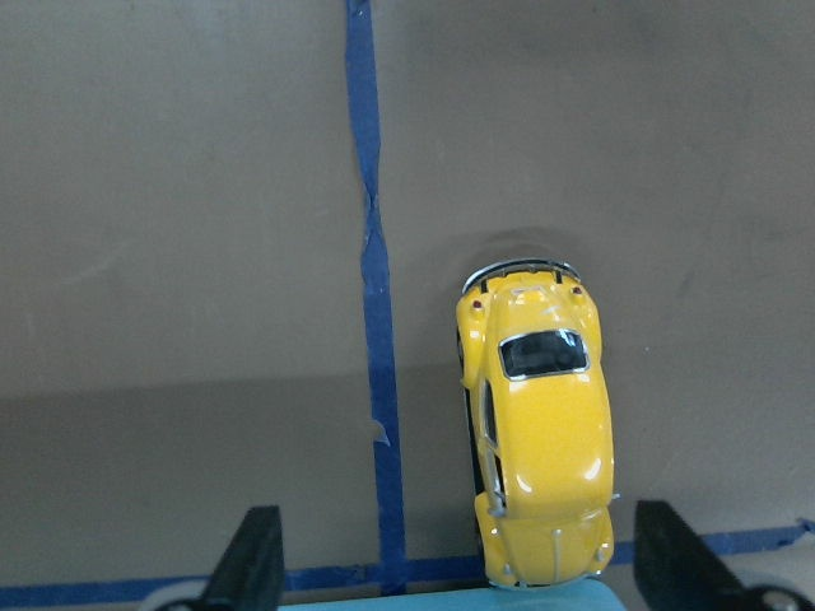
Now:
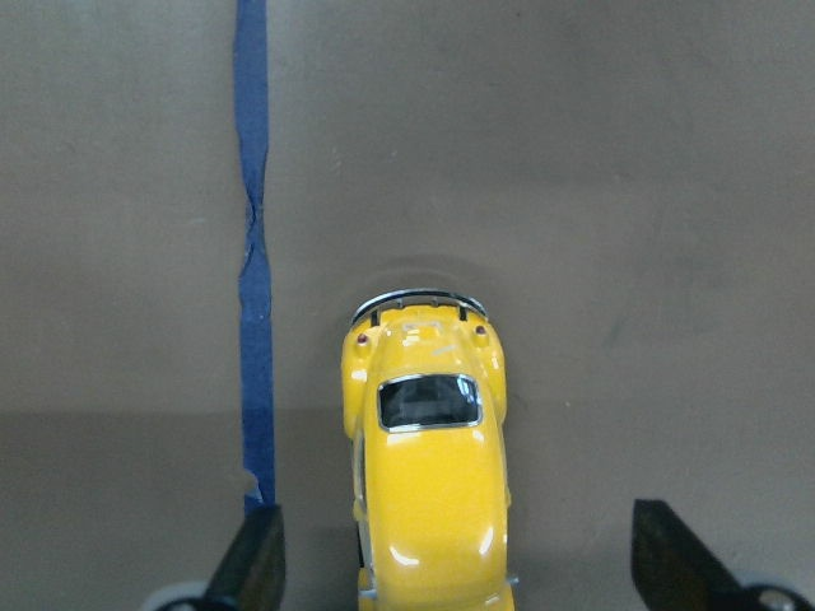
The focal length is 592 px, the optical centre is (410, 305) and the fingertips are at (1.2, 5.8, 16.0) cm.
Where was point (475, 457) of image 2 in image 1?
[584, 397]
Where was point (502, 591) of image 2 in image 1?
[604, 506]
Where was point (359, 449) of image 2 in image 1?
[484, 396]
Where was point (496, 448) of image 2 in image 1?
[601, 389]
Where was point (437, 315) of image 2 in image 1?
[538, 280]
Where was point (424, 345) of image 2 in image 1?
[532, 307]
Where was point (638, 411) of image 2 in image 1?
[707, 352]
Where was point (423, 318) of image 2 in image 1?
[527, 284]
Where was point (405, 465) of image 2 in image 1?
[526, 406]
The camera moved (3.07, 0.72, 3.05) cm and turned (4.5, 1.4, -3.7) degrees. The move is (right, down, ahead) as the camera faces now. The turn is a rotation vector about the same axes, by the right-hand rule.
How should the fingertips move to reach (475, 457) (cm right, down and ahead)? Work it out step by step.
In image 1: (584, 397)
Lens distortion: small
With the camera's turn undone = (584, 397) rotated by (-4.5, -1.4, 3.7) degrees = (563, 455)
Shift in x = 563 − 475 = 88 px
Pixels from centre = 563 − 410 = 153 px
Depth = (focal length × move right − pixels from centre × move ahead) ÷ shift = (592 × 3.07 − 153 × 3.05) ÷ 88 = (1817.44 − 466.65) ÷ 88 = 1350.79 ÷ 88 = 15.3 cm
Right of the camera = (x − centre x) × depth ÷ focal length = (475 − 410) × 15.3 ÷ 592 = 1.7 cm
Down from the camera = (y − centre y) × depth ÷ focal length = (457 − 305) × 15.3 ÷ 592 = 3.9 cm
From the fingertips = (right, down, depth) − fingertips = (1.7, 3.9, 15.3) − (1.2, 5.8, 16.0) = (0.5, -1.9, -0.7) cm
Would closing now pinch that exact spot? no
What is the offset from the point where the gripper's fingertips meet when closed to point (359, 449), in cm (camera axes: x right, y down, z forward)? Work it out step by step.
In image 1: (484, 396)
Lens distortion: small
With the camera's turn undone = (484, 396) rotated by (-4.5, -1.4, 3.7) degrees = (463, 448)
Shift in x = 463 − 359 = 104 px
Pixels from centre = 463 − 410 = 53 px
Depth = (focal length × move right − pixels from centre × move ahead) ÷ shift = (592 × 3.07 − 53 × 3.05) ÷ 104 = (1817.44 − 161.65) ÷ 104 = 1655.79 ÷ 104 = 15.9 cm
Right of the camera = (x − centre x) × depth ÷ focal length = (359 − 410) × 15.9 ÷ 592 = -1.4 cm
Down from the camera = (y − centre y) × depth ÷ focal length = (449 − 305) × 15.9 ÷ 592 = 3.9 cm
From the fingertips = (right, down, depth) − fingertips = (-1.4, 3.9, 15.9) − (1.2, 5.8, 16.0) = (-2.6, -1.9, -0.1) cm
Would closing now pinch that exact spot? no
